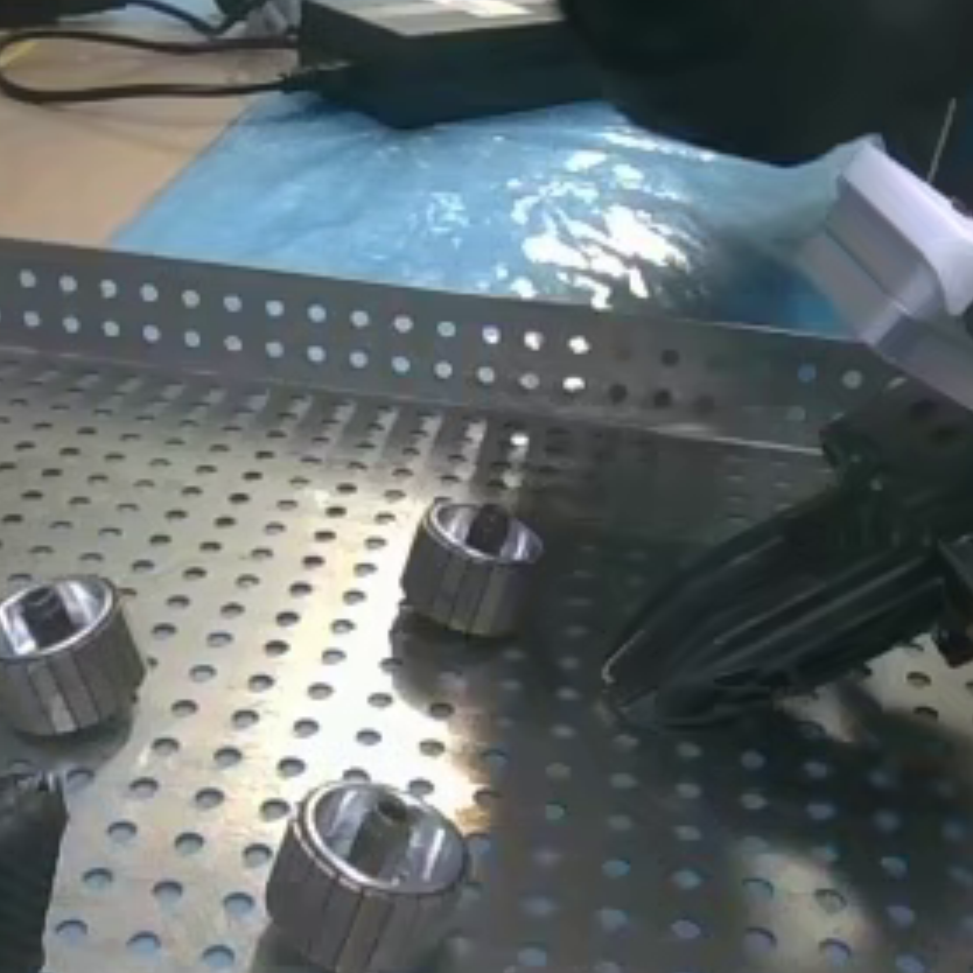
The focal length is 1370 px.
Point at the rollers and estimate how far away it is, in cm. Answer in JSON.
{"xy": [369, 880], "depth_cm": 25.2}
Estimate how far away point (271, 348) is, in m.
0.479
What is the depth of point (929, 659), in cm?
35.7
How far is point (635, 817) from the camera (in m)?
0.302
